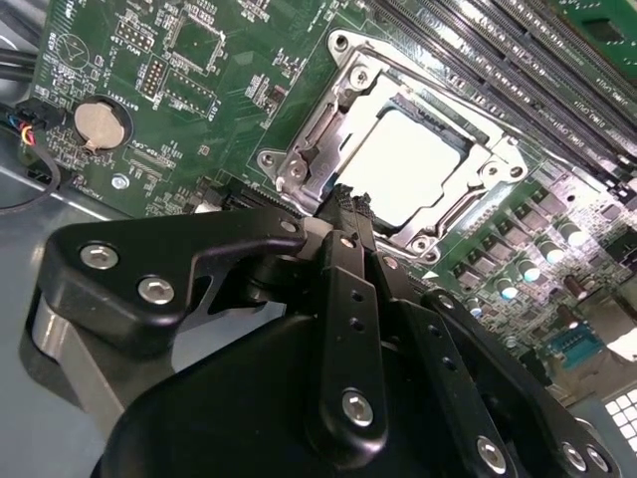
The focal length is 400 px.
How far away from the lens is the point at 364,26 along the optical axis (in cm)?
14.3

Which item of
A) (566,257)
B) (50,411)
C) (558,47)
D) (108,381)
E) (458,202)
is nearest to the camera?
(108,381)

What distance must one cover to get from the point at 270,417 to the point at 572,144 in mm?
166

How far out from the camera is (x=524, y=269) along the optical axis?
196 millimetres

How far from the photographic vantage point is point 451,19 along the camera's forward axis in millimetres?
139

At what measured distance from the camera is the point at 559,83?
0.493 ft

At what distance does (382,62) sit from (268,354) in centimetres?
11.7

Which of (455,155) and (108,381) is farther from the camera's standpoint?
(455,155)

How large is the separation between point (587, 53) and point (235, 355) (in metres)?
0.162

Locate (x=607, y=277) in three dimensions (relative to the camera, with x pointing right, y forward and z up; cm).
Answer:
(15.2, 20.4, -2.1)

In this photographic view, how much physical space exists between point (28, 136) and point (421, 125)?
0.152 m

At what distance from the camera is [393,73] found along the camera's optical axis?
14.9 centimetres

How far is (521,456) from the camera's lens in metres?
0.083

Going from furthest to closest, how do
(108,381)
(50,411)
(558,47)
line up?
(50,411), (558,47), (108,381)

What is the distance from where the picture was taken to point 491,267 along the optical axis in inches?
7.68

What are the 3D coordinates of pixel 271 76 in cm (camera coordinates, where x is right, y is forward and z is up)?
(-1.8, 15.4, 6.3)

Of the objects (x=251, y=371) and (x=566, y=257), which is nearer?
(x=251, y=371)

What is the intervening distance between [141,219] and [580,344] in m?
0.241

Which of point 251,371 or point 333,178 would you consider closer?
point 251,371

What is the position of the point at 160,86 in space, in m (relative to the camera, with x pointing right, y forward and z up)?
(-0.062, 0.157, 0.060)

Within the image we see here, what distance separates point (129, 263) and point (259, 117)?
106mm

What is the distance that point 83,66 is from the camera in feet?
0.503

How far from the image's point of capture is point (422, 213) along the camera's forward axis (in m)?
0.179
